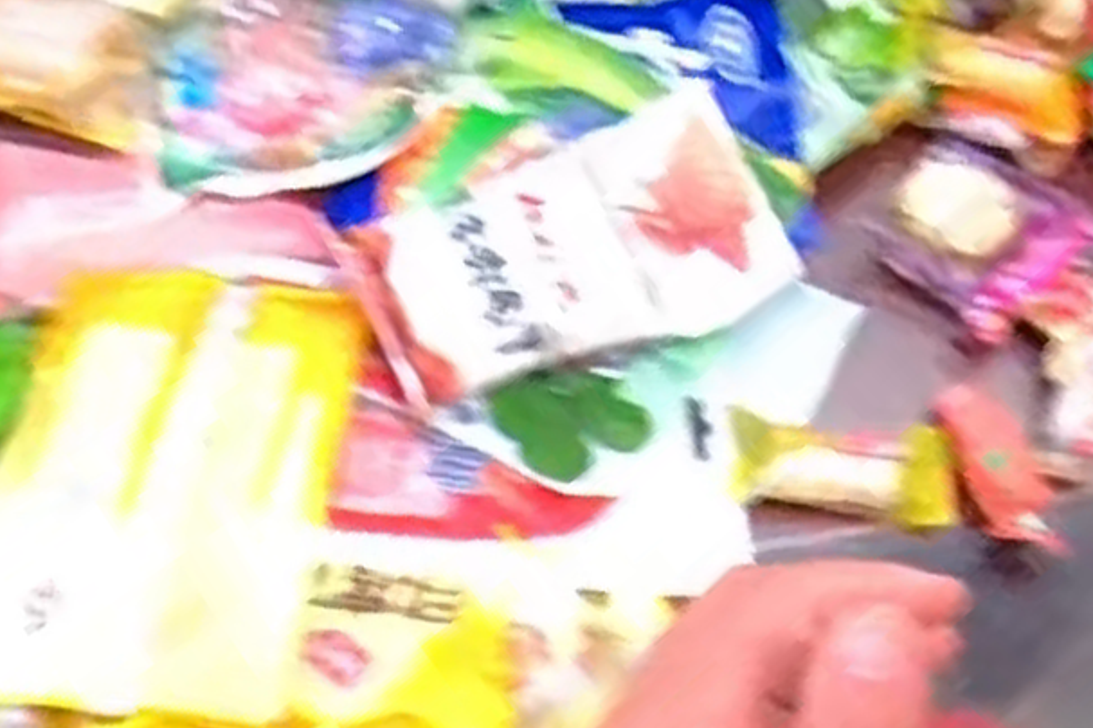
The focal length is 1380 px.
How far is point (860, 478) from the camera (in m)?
0.43
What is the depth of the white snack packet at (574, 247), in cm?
43.7
